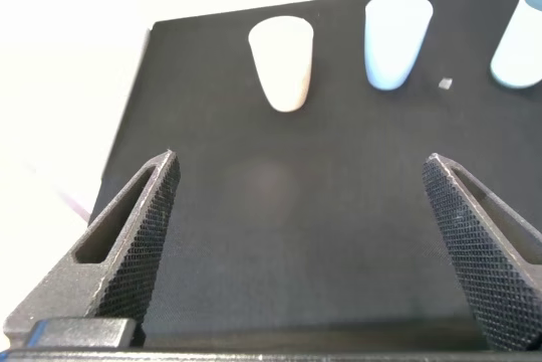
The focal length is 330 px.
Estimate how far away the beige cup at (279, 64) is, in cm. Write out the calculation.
Physical size ≈ 6.9 cm
Edges: (255, 64), (310, 64)
Size in the image = 310 - 255 = 55 px
Depth = focal length * physical size / size in the image = 330 * 6.9 / 55 = 41.4 cm
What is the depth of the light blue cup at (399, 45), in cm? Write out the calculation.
Physical size ≈ 6.8 cm
Edges: (364, 45), (421, 45)
Size in the image = 421 - 364 = 57 px
Depth = focal length * physical size / size in the image = 330 * 6.8 / 57 = 39.4 cm
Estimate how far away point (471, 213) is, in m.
0.09
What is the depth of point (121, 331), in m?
0.06
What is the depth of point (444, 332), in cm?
28.2
